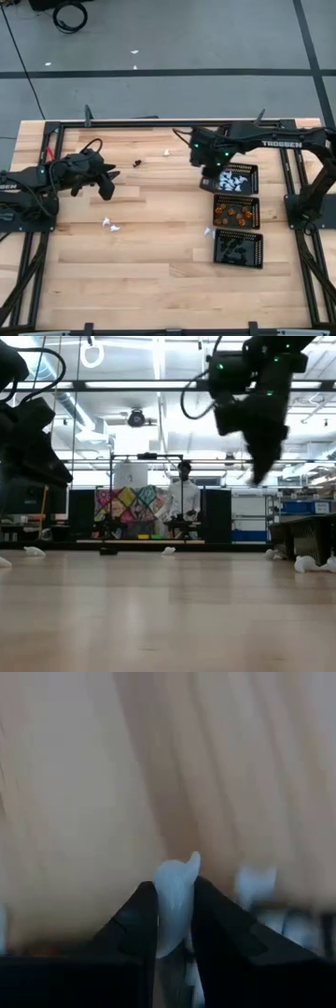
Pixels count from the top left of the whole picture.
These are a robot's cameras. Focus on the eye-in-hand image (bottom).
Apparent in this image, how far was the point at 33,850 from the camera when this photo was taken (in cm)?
22.7

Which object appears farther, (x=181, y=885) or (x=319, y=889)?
(x=319, y=889)

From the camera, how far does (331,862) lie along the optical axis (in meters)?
0.22

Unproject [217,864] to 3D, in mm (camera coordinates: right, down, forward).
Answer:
(35, 18, 223)

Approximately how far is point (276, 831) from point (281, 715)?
78 mm

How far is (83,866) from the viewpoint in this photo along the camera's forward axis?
227 mm

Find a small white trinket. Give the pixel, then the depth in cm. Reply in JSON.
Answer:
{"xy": [175, 886], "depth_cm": 10.4}

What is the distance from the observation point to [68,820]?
0.732ft

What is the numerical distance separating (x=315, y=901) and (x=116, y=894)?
5.63 inches

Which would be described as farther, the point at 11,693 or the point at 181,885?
the point at 11,693

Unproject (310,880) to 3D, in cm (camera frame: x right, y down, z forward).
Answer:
(9.9, 2.8, 22.2)

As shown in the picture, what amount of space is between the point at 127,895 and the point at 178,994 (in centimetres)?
7.6

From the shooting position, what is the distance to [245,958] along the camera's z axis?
5.9 cm

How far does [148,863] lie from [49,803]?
0.286 feet

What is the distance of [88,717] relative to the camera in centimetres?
21.4

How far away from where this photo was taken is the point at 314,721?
0.21 m

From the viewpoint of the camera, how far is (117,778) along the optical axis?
21.8 centimetres
